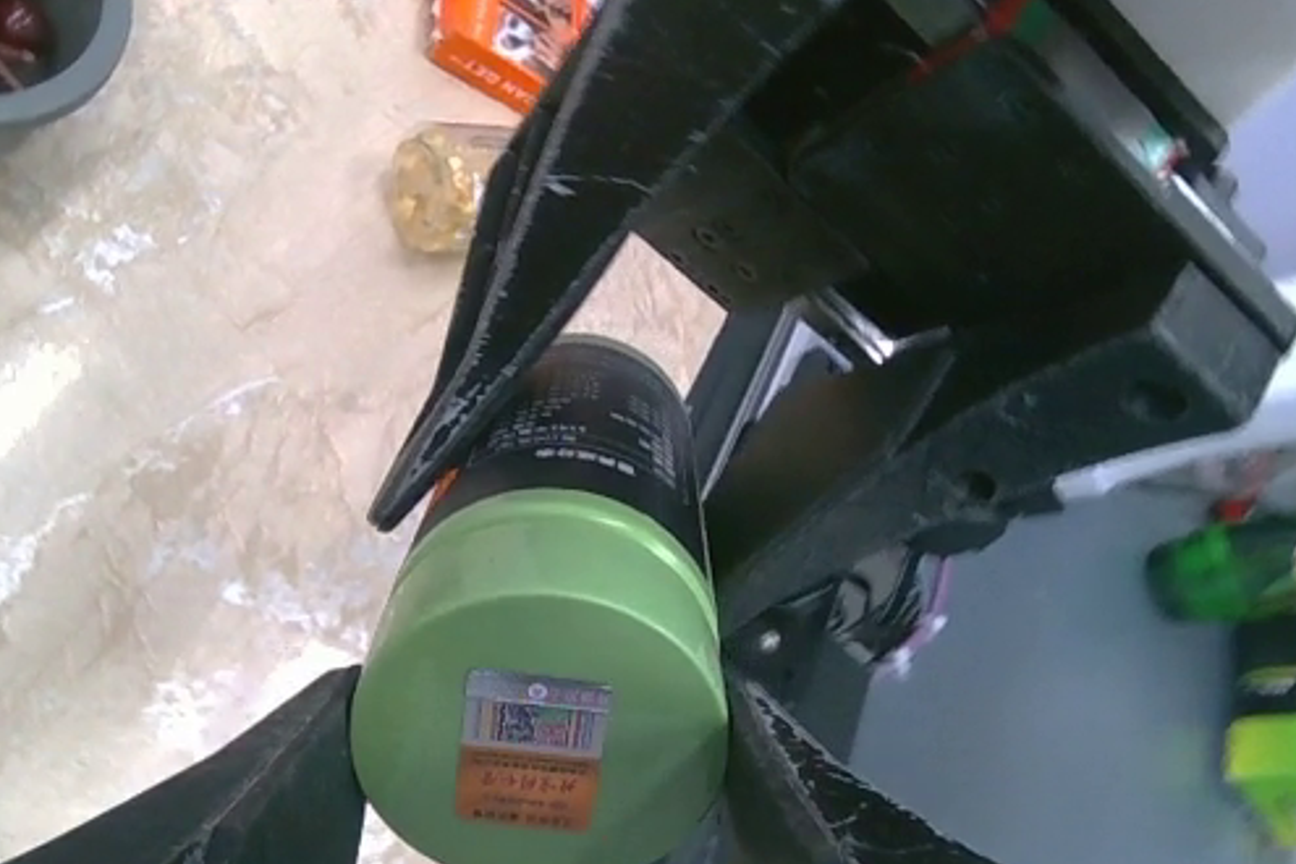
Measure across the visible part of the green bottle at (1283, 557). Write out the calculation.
Physical span ≈ 6.9 cm
Edge pixels: (1276, 514), (1293, 612)
Span in the image = √((1293 - 1276)² + (612 - 514)²) = 99 px
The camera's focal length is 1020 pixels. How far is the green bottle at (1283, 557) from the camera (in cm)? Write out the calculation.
Distance from the camera = focal length × physical span / span in the image = 1020 × 6.9 / 99 = 71.1 cm
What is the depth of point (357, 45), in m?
0.443
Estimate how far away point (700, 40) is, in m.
0.124
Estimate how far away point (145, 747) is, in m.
0.321
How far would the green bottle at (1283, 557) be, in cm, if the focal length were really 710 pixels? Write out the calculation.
Distance from the camera = focal length × physical span / span in the image = 710 × 6.9 / 99 = 49.5 cm
